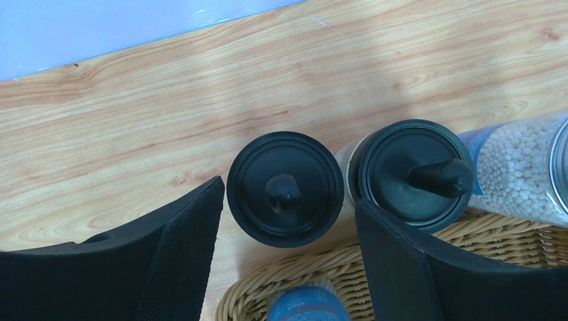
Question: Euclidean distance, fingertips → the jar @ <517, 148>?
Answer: 5 in

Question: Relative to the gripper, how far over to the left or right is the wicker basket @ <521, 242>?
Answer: 8 in right

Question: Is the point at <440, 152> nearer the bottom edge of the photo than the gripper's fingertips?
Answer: no

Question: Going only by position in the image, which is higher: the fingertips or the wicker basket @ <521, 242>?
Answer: the fingertips

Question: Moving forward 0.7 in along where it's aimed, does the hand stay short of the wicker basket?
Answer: yes

